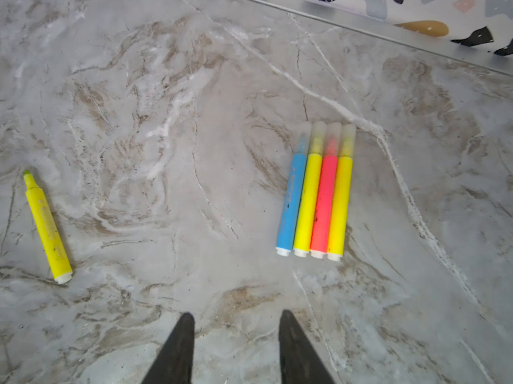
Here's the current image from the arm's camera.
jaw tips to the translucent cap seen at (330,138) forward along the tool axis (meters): 0.196
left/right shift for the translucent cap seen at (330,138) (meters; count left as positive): -0.102
